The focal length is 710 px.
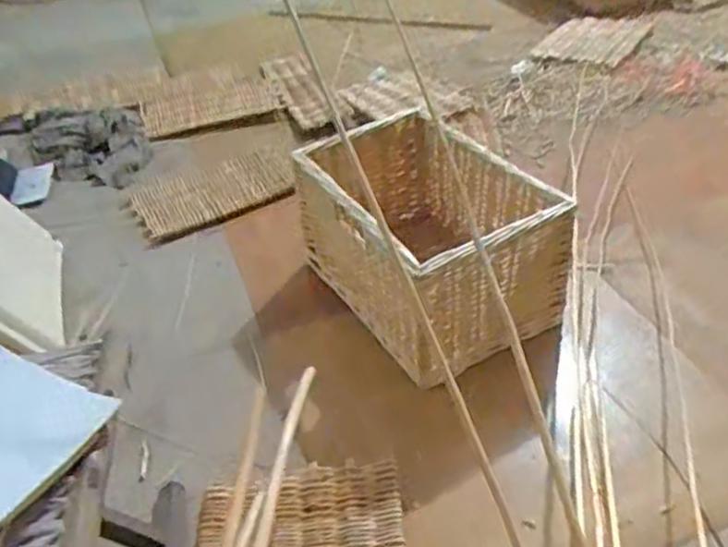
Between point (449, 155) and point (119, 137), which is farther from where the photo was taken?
point (119, 137)

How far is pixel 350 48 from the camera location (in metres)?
1.95

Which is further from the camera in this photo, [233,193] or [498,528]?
[233,193]

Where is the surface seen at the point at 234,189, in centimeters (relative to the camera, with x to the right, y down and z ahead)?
(-28.5, -18.4, 156.9)

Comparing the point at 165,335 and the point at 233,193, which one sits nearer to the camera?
the point at 165,335

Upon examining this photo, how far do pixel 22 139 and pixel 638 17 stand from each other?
5.281 ft

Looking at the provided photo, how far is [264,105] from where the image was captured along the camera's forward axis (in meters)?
1.87

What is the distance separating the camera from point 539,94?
5.414ft

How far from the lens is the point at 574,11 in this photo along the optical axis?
1940mm

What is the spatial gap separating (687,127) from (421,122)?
2.105 ft

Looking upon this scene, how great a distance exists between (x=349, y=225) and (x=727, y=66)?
3.680 feet

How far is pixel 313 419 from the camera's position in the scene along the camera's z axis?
1.10 meters

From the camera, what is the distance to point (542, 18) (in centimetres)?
196.8

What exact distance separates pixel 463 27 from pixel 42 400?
1600mm

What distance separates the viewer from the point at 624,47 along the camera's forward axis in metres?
1.78

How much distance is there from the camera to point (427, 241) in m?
1.33

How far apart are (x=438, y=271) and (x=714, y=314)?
52.1cm

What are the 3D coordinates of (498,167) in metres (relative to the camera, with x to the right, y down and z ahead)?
(0.209, -0.165, 1.111)

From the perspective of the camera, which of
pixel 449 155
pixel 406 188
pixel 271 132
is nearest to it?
pixel 449 155

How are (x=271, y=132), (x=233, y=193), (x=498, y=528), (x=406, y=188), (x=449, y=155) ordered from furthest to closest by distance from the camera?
(x=271, y=132), (x=233, y=193), (x=406, y=188), (x=449, y=155), (x=498, y=528)

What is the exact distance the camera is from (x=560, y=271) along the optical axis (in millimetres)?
1063

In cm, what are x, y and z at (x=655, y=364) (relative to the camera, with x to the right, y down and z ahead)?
(42.5, 13.3, 104.0)

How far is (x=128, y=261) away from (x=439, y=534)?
777 mm
